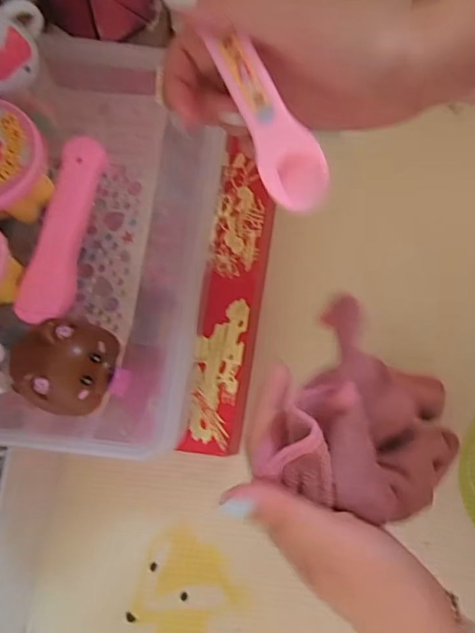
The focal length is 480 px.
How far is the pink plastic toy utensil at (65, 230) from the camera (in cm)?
30.7
